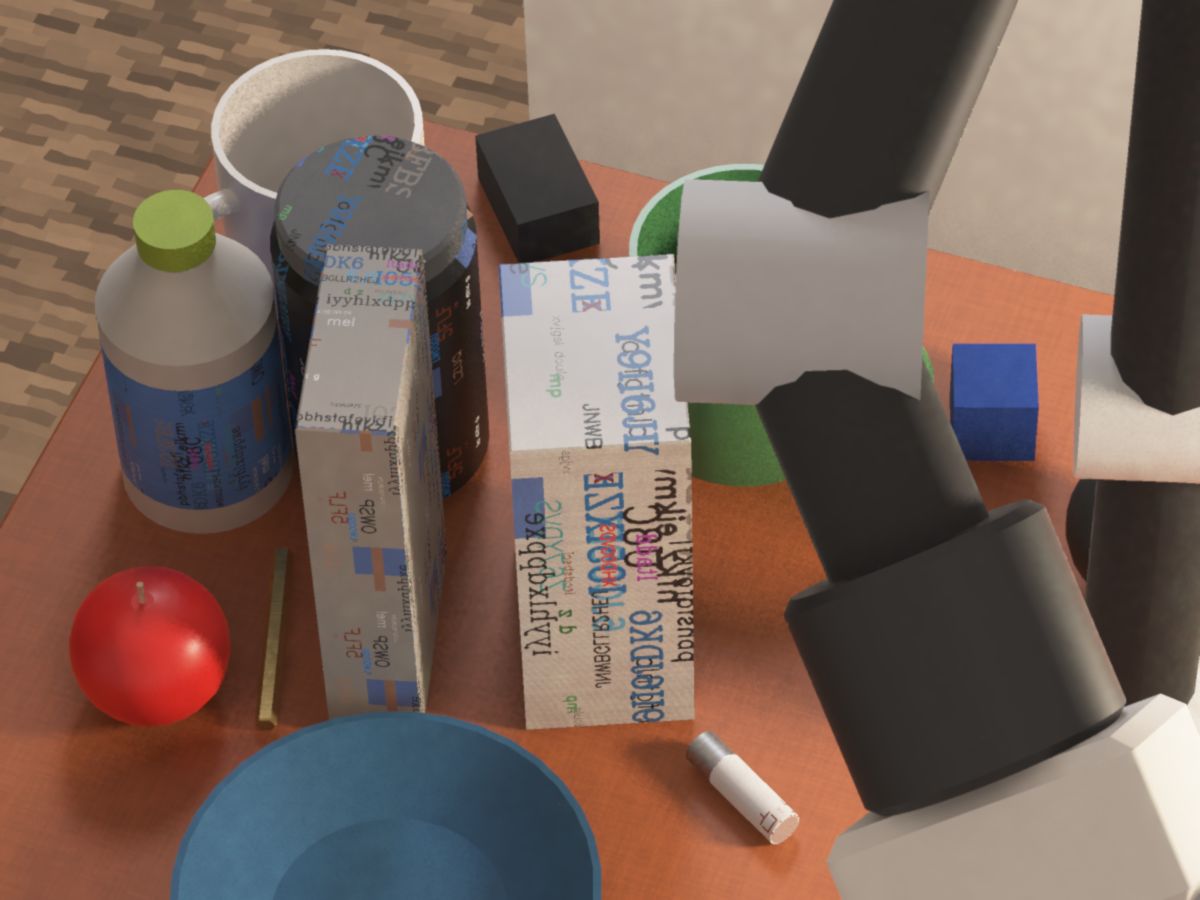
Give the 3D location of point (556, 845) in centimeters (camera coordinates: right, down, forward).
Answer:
(-1.6, 14.6, 167.4)

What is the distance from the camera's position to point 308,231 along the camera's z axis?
1.70m

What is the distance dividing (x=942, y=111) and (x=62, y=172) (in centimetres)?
185.3

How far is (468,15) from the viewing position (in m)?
3.02

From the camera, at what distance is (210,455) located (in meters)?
1.76

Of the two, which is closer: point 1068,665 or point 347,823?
point 1068,665

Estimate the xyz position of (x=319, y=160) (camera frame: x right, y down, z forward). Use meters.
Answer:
(-0.106, -0.110, 1.723)

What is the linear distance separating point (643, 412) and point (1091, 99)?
700mm

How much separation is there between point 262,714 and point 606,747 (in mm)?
131

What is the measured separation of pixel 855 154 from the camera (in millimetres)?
1137

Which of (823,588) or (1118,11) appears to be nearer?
(823,588)

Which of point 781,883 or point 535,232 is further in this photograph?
point 535,232

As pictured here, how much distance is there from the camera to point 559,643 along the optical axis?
1.69 metres

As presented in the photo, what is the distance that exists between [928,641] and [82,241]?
1837mm

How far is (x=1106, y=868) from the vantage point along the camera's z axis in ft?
3.68

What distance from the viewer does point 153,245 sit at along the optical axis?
1.69m

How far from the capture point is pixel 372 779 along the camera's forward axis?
1702 millimetres
